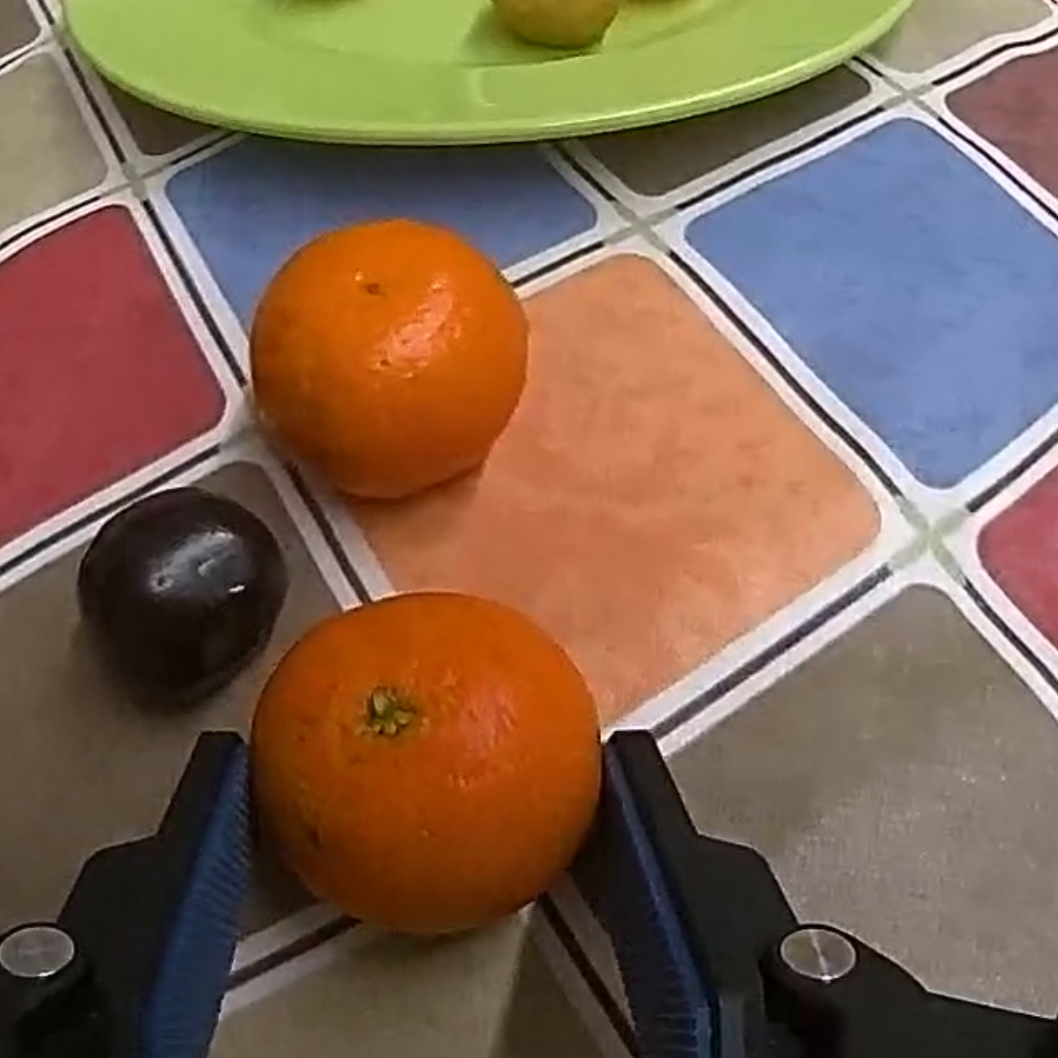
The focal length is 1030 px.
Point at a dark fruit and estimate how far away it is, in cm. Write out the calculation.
Position in the image: (181, 584)
Edge pixels: (99, 652), (266, 526)
Apparent span = √((266 - 99)² + (652 - 526)²) = 209 px
Real span ≈ 2.9 cm
Distance from the camera = focal length · real span / apparent span = 1030 · 2.9 / 209 = 14.3 cm
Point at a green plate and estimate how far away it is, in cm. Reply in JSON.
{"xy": [181, 12], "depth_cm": 22.0}
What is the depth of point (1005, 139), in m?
0.18
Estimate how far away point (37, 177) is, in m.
0.21
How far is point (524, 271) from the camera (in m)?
0.18
